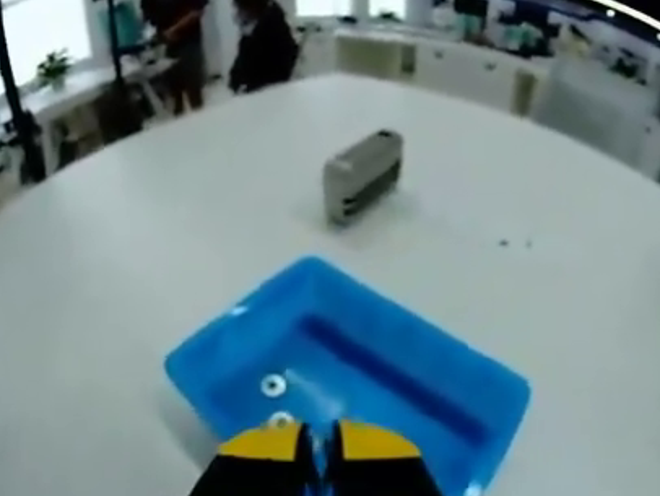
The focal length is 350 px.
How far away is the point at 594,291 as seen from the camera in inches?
11.01

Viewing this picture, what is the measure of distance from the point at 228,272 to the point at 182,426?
0.147 meters

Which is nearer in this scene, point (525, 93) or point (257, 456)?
point (257, 456)

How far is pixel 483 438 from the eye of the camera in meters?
0.180

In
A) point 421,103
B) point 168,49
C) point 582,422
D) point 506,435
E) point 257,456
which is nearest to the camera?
point 257,456

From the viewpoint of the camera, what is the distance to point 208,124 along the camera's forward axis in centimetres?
62.5

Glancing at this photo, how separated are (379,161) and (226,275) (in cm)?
18.9

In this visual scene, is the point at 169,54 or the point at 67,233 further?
the point at 169,54

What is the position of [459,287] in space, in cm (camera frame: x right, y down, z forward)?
(11.4, 3.4, 28.8)

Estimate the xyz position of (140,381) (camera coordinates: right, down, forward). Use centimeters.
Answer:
(-13.6, 9.7, 20.9)

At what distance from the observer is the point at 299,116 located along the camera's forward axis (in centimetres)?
64.2

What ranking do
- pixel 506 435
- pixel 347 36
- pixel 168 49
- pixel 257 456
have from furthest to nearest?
pixel 347 36
pixel 168 49
pixel 506 435
pixel 257 456

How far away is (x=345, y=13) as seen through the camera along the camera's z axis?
14.704 feet

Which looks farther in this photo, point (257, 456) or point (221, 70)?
point (221, 70)

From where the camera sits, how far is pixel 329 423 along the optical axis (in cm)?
19.4

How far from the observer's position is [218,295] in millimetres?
278

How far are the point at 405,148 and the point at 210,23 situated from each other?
406.1 cm

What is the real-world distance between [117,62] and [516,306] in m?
1.802

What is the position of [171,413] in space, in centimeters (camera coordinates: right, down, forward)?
(-10.4, 11.1, 19.3)

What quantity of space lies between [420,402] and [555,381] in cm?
11.6

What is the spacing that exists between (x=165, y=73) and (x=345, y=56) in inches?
63.96

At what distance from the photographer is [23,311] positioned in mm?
245

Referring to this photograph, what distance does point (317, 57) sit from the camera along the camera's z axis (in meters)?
2.673
